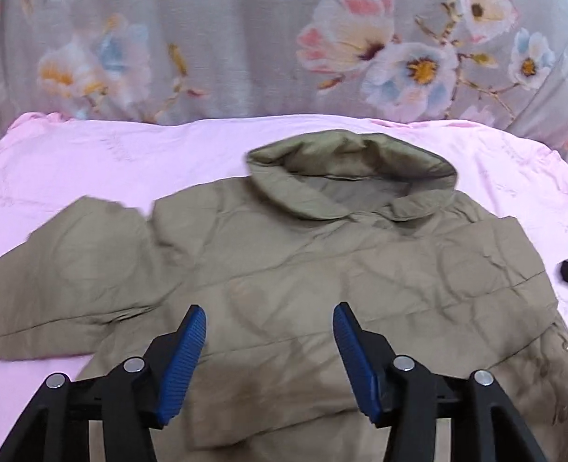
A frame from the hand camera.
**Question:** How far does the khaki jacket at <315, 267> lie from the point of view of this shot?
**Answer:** 0.258 meters

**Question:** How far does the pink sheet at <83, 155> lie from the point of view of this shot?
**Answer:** 0.365 meters

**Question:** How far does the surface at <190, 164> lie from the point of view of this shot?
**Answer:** 0.410 meters

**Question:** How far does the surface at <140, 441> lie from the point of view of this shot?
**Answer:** 0.044 meters

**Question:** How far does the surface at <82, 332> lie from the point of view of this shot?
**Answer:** 0.190 meters

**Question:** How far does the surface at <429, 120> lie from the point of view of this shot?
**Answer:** 0.549 meters

